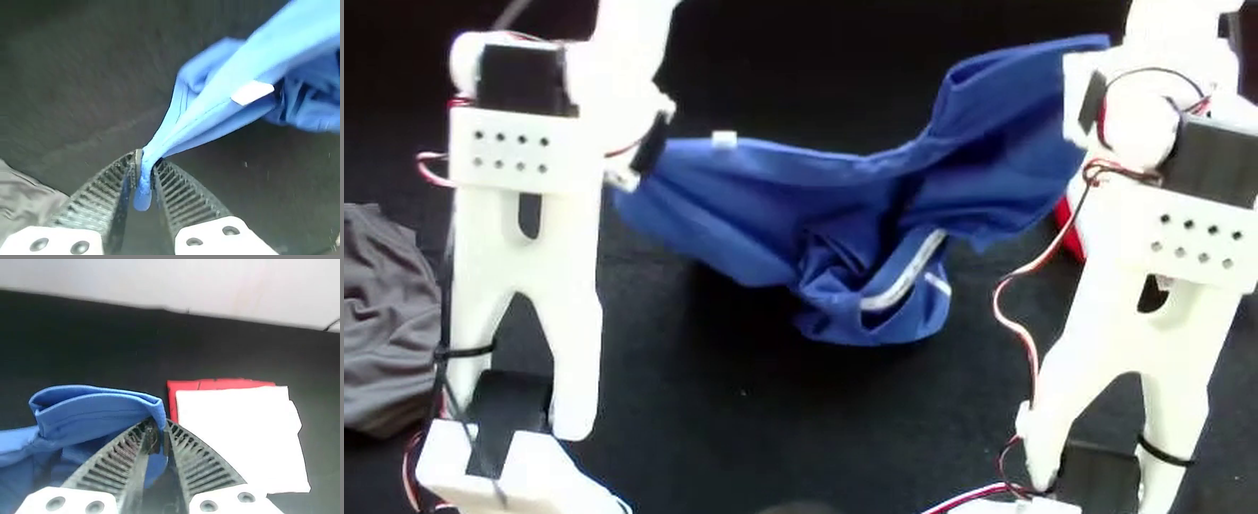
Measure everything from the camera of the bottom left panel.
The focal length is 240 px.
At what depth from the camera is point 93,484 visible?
0.084m

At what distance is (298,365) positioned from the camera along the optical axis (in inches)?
17.59

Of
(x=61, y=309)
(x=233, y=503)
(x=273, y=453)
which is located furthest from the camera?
(x=61, y=309)

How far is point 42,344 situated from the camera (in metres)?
0.374

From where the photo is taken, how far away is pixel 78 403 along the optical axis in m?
0.136

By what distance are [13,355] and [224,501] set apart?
0.385 metres

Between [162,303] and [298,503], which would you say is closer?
[298,503]

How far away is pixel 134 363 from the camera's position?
0.388m

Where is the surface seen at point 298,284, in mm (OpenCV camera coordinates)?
(244, -183, 449)

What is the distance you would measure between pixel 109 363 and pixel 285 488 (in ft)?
0.989

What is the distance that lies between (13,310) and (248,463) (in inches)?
16.66

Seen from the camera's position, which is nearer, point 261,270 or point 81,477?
point 81,477

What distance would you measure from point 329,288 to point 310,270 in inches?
2.70

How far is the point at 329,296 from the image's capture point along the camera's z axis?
0.476m

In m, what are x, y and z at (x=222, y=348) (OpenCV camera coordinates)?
(0.098, -0.061, 0.431)

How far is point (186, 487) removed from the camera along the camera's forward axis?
8.3cm

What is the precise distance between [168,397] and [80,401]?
24.5 centimetres

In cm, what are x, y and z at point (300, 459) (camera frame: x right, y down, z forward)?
(17.6, 10.2, 32.1)

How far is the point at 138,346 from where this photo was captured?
402 mm

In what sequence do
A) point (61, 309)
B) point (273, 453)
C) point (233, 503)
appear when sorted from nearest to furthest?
point (233, 503)
point (273, 453)
point (61, 309)

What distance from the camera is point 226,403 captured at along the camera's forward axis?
349 mm

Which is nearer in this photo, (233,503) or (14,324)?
(233,503)

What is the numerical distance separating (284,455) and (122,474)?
0.970ft
